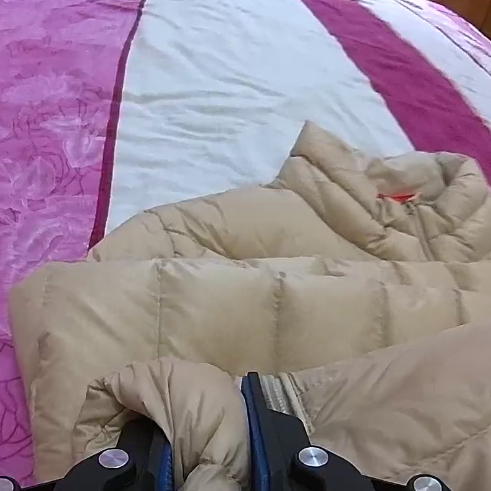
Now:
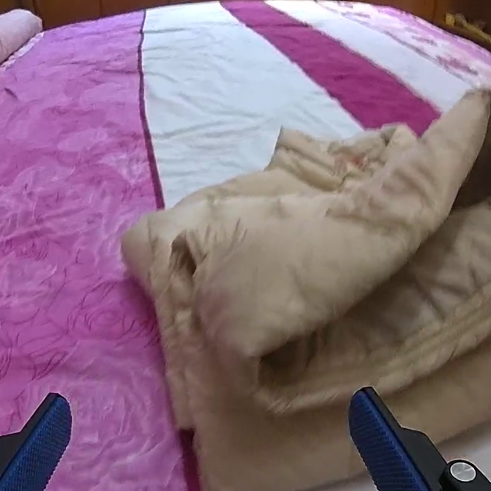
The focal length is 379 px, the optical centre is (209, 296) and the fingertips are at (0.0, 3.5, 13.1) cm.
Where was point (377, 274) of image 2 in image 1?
out of view
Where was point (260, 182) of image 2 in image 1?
[259, 214]
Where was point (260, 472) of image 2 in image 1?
out of view
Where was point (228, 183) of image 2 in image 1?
[210, 204]
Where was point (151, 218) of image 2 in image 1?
[54, 280]
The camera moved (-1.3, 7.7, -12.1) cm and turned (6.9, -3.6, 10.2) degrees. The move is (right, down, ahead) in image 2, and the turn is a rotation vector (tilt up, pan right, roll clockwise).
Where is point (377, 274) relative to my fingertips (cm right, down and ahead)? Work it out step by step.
Same point in image 1: out of view, so can't triangulate
Depth by eye ≈ 14.2 cm
Right of the camera ≈ 6.8 cm
Down from the camera ≈ -0.9 cm
Offset = (right, down, depth) − fingertips = (6.8, -0.9, 14.2) − (0.0, 3.5, 13.1) = (6.8, -4.4, 1.1) cm
Between the fingers? no
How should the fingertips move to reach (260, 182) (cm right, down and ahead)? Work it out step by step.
Same point in image 1: (259, 214)
Lens distortion: small
Corrected for the turn = (259, 214) rotated by (-6.9, 3.6, -10.2) degrees = (271, 251)
Parallax in y = 251 − 182 = 69 px
Pixels from centre = 251 − 296 = -45 px
Depth = (focal length × move down − pixels from centre × move ahead) ÷ parallax = (379 × 7.7 − (-45) × (-12.1)) ÷ 69 = (2918.3 − 544.5) ÷ 69 = 2373.8 ÷ 69 = 34.4 cm
Right of the camera ≈ 4.8 cm
Down from the camera ≈ -10.8 cm
Offset = (right, down, depth) − fingertips = (4.8, -10.8, 34.4) − (0.0, 3.5, 13.1) = (4.8, -14.3, 21.3) cm
Between the fingers? no
